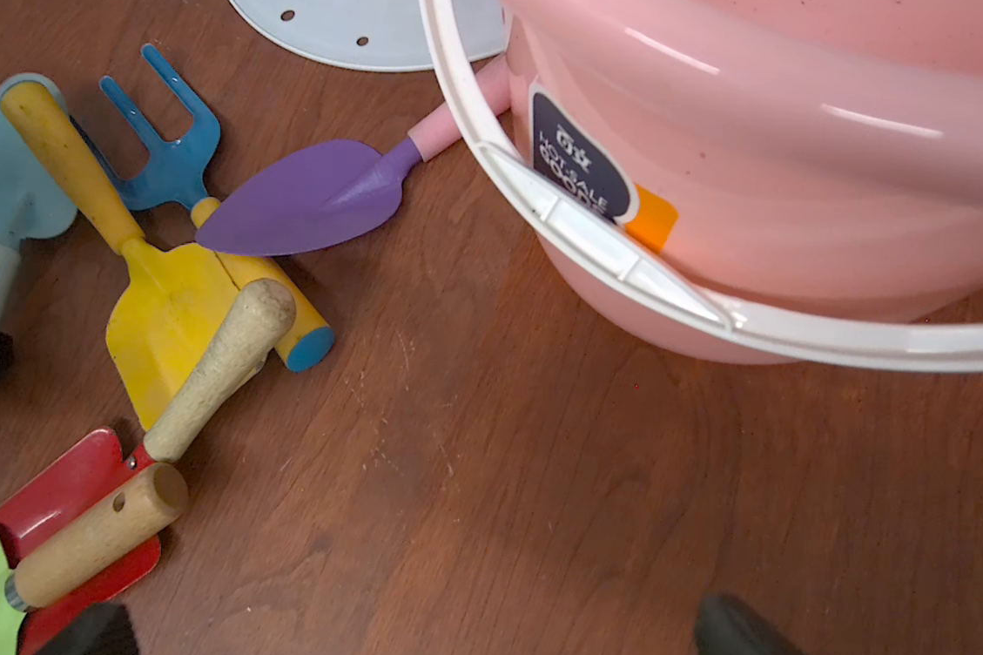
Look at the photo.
If the arm picks up objects in order from the right of the image to the left, which does it grab first, the pale-blue trowel at (11, 206) or the purple trowel at (331, 192)?
=> the purple trowel
On a slide of this picture viewed from its reverse side, which way from the pale-blue trowel at (11, 206) is the purple trowel at (331, 192), left or right?
=> left
